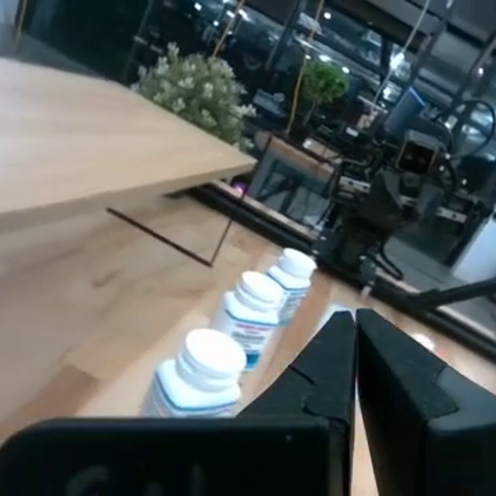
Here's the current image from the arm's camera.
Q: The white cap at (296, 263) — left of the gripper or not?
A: yep
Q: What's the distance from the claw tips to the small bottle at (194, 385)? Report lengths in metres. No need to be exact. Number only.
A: 0.17
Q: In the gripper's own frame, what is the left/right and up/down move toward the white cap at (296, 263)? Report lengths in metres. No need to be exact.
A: left 0.03 / down 0.12
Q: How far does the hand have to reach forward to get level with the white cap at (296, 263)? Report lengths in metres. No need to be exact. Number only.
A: 0.36
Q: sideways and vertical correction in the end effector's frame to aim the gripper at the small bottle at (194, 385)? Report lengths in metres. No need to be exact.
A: left 0.08 / down 0.10
